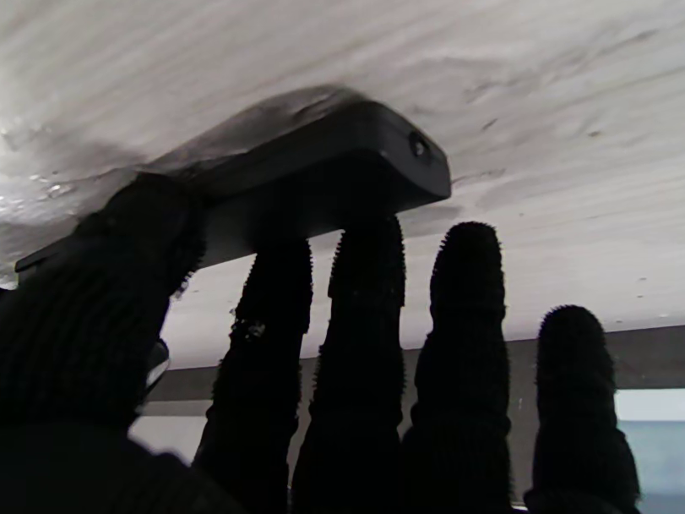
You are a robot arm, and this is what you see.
(1) The spot at pixel (245, 133) vs the spot at pixel (508, 271): is the first one farther from the camera?
Solution: No
(2) how far is the spot at pixel (297, 81) from the spot at pixel (290, 181) in real life
In mm, please.
Solution: 20
(3) Find the distance between the spot at pixel (214, 276) and the camera. In mm, please.
Solution: 195
(4) depth of the spot at pixel (290, 181)
In mm, please.
Solution: 93
(5) How far is the spot at pixel (606, 18) to the spot at pixel (245, 133) (mm)?
Solution: 66
(6) In this picture, how far from the camera is the spot at pixel (606, 18) (mm)?
Solution: 72
(7) Depth reading at the spot at pixel (297, 81) (mm)?
Solution: 82
